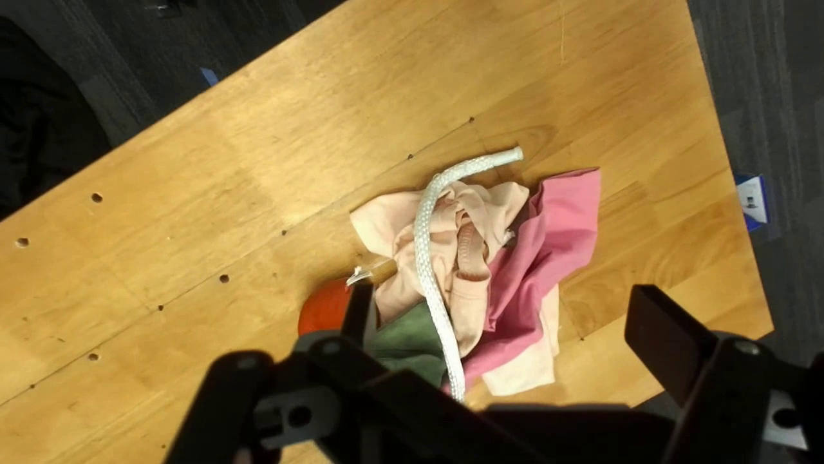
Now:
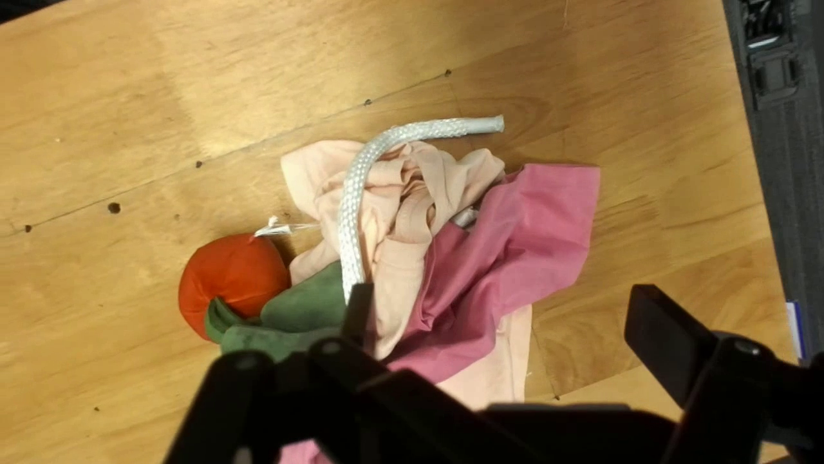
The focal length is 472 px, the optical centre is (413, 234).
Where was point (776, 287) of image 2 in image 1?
[742, 228]
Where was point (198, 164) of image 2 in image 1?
[283, 232]
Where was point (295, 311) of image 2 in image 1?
[396, 339]
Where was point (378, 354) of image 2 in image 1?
[461, 355]
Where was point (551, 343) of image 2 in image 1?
[574, 302]
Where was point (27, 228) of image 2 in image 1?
[160, 307]
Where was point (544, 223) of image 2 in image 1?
[561, 220]
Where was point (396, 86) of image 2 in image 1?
[431, 139]
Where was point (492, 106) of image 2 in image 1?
[510, 138]
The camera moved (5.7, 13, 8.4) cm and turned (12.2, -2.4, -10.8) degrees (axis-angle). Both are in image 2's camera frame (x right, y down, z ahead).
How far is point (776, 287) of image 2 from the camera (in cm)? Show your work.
Same point in image 1: (742, 228)
Lens distortion: small
Without the rotation = (742, 228) rotated by (-12.2, 2.4, 10.8) degrees = (770, 399)
Parallax in y = 399 - 287 = 112 px
Pixels from centre = 399 - 234 = 165 px
Depth = (focal length * move down - pixels from centre * move ahead) / parallax = (472 * 13 - 165 * 8.4) / 112 = (6136 - 1386) / 112 = 4750 / 112 = 42.4 cm
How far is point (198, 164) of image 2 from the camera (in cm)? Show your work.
Same point in image 1: (283, 232)
Lens distortion: small
Without the rotation = (283, 232) rotated by (-12.2, 2.4, 10.8) degrees = (295, 310)
Parallax in y = 310 - 164 = 146 px
Pixels from centre = 310 - 234 = 76 px
Depth = (focal length * move down - pixels from centre * move ahead) / parallax = (472 * 13 - 76 * 8.4) / 146 = (6136 - 638.4) / 146 = 5497.6 / 146 = 37.7 cm
